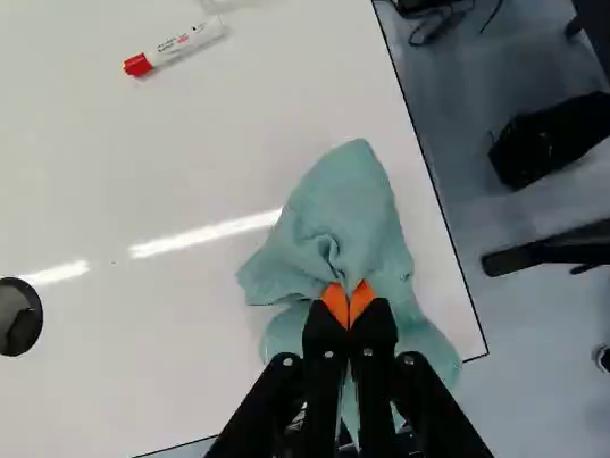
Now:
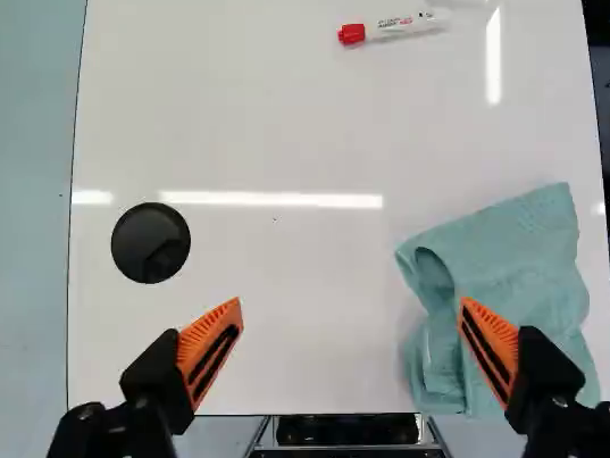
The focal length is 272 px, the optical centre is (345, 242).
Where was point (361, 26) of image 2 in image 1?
[142, 56]
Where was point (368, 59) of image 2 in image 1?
[164, 85]
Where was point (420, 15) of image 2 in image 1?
[194, 29]
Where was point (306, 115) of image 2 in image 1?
[116, 154]
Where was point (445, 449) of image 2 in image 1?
hidden
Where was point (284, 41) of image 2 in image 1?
[81, 91]
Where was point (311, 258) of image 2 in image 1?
[156, 291]
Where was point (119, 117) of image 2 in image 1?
out of view
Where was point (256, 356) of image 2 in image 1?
[128, 399]
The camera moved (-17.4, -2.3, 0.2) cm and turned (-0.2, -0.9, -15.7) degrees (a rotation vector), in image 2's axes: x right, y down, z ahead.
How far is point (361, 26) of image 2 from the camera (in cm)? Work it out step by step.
In image 1: (142, 56)
Lens distortion: small
With the camera's turn undone = (142, 56) rotated by (0.2, 0.9, 15.7) degrees = (205, 9)
Parallax in x = 205 - 361 = -156 px
Pixels from centre = 205 - 345 = -140 px
Depth = (focal length · move right - pixels from centre · move ahead) / parallax = (272 · (-17.4) - (-140) · 0.2) / (-156) = (-4732.8 - (-28)) / (-156) = -4704.8 / (-156) = 30.2 cm
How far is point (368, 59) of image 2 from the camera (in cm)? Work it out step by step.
In image 1: (164, 85)
Lens distortion: small
With the camera's turn undone = (164, 85) rotated by (0.2, 0.9, 15.7) degrees = (218, 43)
Parallax in x = 218 - 368 = -150 px
Pixels from centre = 218 - 345 = -127 px
Depth = (focal length · move right - pixels from centre · move ahead) / parallax = (272 · (-17.4) - (-127) · 0.2) / (-150) = (-4732.8 - (-25.4)) / (-150) = -4707.4 / (-150) = 31.4 cm
